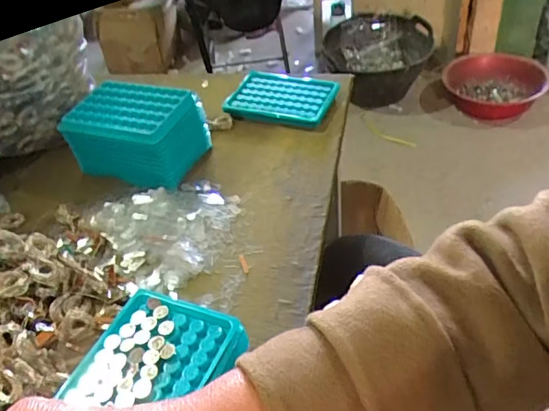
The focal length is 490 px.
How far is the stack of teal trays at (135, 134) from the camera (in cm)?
56.0
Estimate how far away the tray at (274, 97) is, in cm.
65.5
